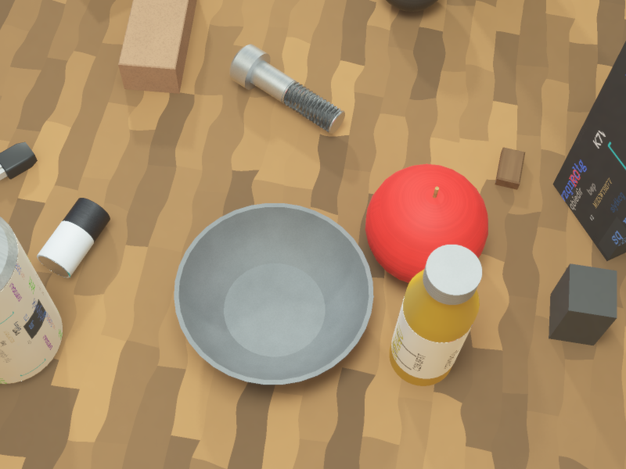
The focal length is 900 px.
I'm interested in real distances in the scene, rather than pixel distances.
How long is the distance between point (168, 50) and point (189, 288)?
194 mm

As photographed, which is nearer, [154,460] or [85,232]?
[154,460]

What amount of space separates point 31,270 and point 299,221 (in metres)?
0.18

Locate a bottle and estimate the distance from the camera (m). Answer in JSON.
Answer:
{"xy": [436, 316], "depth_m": 0.498}

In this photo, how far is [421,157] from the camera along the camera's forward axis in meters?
0.67

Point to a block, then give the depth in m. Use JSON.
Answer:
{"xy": [583, 304], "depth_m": 0.565}

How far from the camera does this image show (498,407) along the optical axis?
1.909ft

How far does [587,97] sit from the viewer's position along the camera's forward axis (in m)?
0.70

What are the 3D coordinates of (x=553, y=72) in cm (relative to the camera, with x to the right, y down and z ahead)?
(19.0, -12.8, 71.1)

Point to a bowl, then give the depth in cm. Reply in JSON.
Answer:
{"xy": [273, 293], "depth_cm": 61.1}

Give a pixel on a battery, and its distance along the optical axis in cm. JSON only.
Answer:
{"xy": [73, 238], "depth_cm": 60.3}

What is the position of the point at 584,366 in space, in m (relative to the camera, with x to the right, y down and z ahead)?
(0.180, 0.088, 0.597)

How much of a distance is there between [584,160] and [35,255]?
1.250 ft

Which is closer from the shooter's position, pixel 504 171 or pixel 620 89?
pixel 620 89

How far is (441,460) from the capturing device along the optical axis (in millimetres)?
565

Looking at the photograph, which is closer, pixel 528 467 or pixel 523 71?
pixel 528 467

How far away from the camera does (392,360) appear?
0.59 metres

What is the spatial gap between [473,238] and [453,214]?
0.02 meters

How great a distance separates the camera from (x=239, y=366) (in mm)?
570

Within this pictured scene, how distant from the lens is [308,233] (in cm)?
61.3

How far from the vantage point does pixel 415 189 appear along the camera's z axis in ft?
1.88
